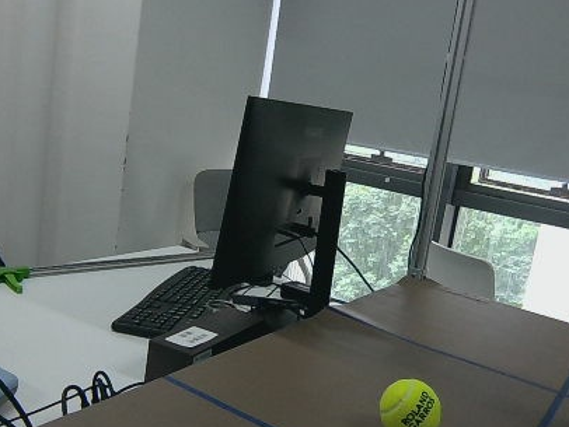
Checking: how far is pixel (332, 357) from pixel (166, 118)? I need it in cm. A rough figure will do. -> Approximately 173 centimetres
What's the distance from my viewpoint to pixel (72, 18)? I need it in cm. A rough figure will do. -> Approximately 240 centimetres
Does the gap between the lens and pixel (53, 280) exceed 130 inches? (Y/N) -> N
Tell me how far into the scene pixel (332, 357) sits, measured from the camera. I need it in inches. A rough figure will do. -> Approximately 36 inches
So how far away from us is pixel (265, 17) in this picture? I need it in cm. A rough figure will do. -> Approximately 289 centimetres
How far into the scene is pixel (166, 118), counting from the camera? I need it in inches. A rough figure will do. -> Approximately 98 inches
